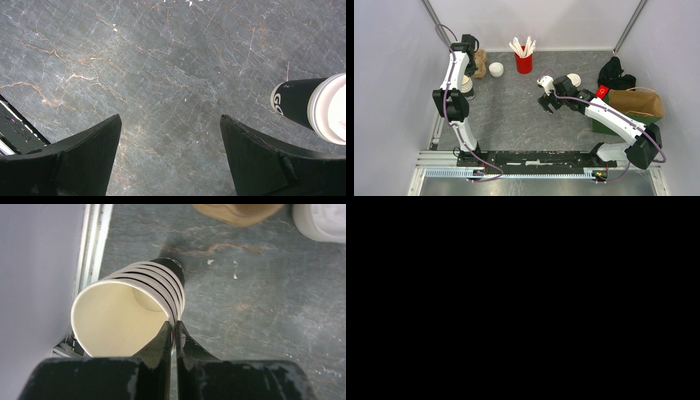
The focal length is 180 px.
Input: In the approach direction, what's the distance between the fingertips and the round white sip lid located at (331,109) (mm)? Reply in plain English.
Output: The fingertips would draw even with the round white sip lid located at (331,109) after a forward move of 36 millimeters.
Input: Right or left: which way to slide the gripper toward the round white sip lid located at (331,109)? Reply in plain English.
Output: Horizontally, the round white sip lid located at (331,109) is offset from the gripper to the right.
